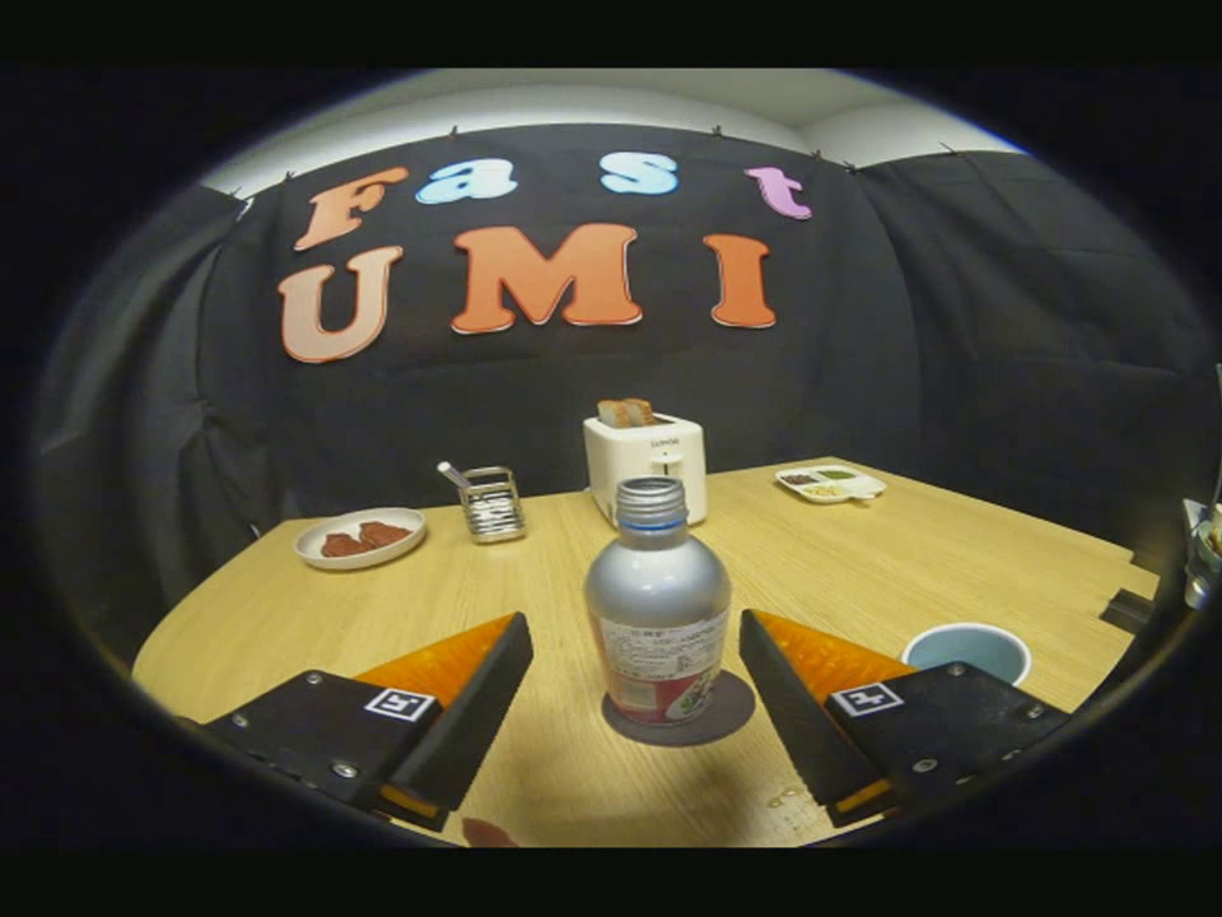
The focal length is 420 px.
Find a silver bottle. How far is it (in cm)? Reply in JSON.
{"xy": [658, 599], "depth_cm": 15.2}
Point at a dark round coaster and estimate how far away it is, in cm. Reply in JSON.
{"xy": [726, 715], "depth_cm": 18.7}
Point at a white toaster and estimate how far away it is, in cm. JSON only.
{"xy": [647, 465], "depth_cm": 46.5}
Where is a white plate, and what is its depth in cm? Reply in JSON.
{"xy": [359, 536], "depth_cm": 47.3}
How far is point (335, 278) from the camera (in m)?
0.539
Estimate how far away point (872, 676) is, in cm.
8.6
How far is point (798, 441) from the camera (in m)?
0.776
